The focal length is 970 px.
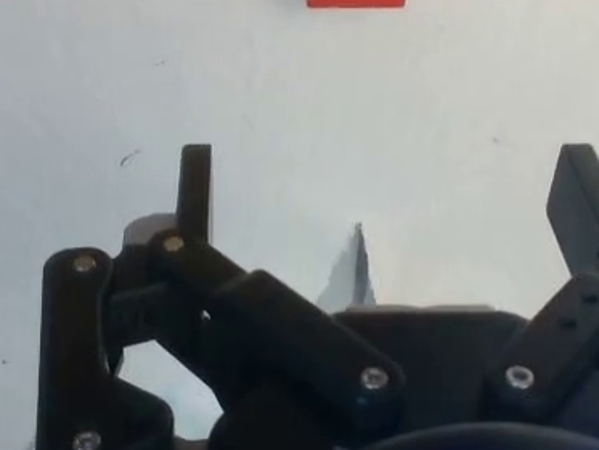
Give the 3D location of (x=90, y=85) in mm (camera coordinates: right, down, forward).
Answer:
(-120, -80, 567)

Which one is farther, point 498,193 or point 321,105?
point 498,193

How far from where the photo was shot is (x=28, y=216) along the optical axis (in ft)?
2.057

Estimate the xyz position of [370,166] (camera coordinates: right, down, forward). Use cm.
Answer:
(4.4, -3.6, 61.7)

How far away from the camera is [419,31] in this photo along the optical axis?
0.558m

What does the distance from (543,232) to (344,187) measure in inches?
5.57

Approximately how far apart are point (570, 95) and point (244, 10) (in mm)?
200

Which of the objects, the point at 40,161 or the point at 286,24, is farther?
the point at 40,161

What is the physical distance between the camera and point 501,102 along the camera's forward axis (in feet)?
1.945

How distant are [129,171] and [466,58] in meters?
0.213

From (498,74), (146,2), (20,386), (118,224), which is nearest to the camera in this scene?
(146,2)

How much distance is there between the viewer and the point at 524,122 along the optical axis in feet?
1.980

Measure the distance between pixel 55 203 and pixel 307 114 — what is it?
0.172 meters

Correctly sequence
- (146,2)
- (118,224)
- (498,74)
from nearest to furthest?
(146,2)
(498,74)
(118,224)

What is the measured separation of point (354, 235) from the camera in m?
0.653

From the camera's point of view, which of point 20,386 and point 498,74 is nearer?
point 498,74

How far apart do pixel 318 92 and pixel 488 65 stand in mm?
98

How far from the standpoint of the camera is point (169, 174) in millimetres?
611

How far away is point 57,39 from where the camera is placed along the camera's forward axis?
1.795 feet

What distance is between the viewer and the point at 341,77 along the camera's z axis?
0.574 meters

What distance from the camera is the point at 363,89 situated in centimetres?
58.0

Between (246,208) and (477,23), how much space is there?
0.182 m

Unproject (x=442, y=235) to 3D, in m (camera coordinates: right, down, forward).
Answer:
(0.096, 0.007, 0.658)
